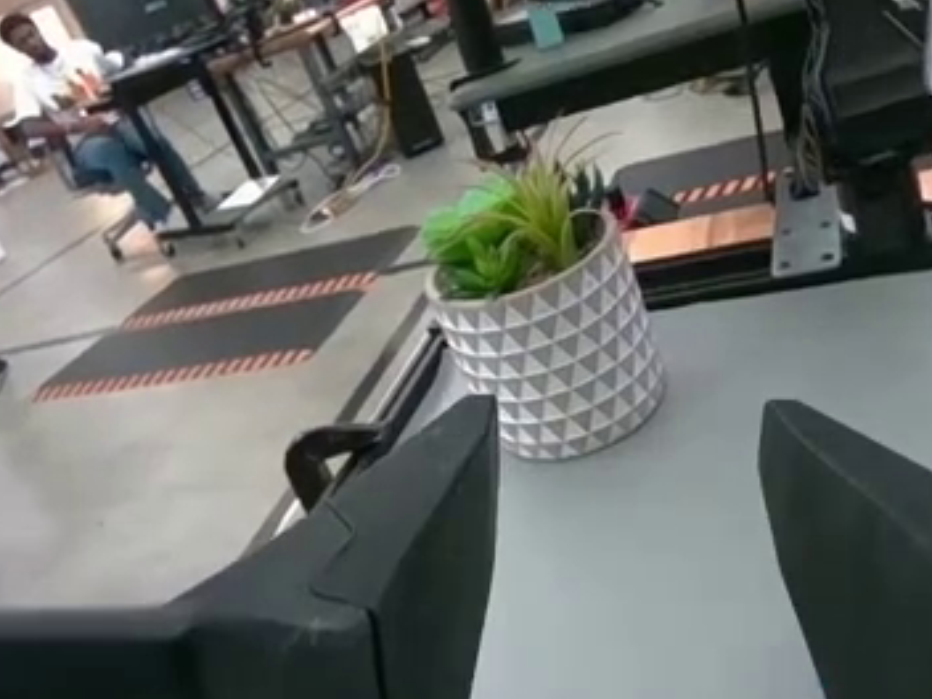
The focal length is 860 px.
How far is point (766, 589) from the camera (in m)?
0.41
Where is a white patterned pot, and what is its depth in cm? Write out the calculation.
Location: (552, 345)
Endpoints: (466, 378), (647, 317)
Size in the image = √((647 - 466)² + (378 - 317)²) = 191 px
Actual size ≈ 11.9 cm
Distance = focal length × actual size / size in the image = 860 × 11.9 / 191 = 53.6 cm
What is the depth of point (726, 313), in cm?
62.4
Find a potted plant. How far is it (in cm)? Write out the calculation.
Location: (533, 279)
Endpoints: (449, 344), (633, 279)
Size in the image = √((633 - 449)² + (344 - 279)²) = 195 px
Actual size ≈ 12.0 cm
Distance = focal length × actual size / size in the image = 860 × 12.0 / 195 = 52.9 cm
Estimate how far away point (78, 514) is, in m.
2.36
